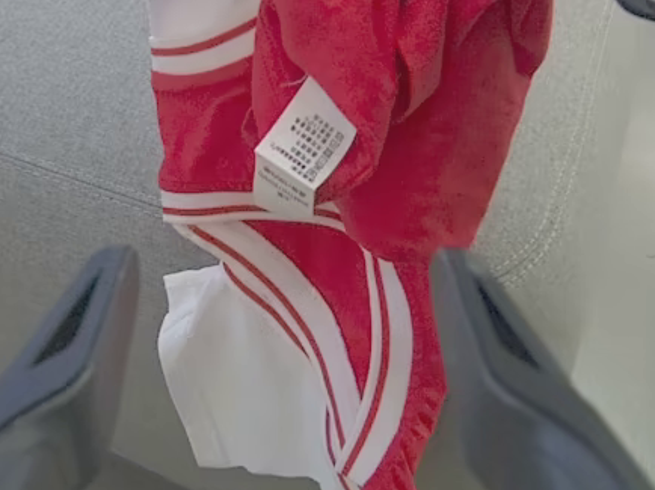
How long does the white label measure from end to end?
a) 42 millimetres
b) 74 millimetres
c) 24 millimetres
a

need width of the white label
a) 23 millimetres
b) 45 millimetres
a

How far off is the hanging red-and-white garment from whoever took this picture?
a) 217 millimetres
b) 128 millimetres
a

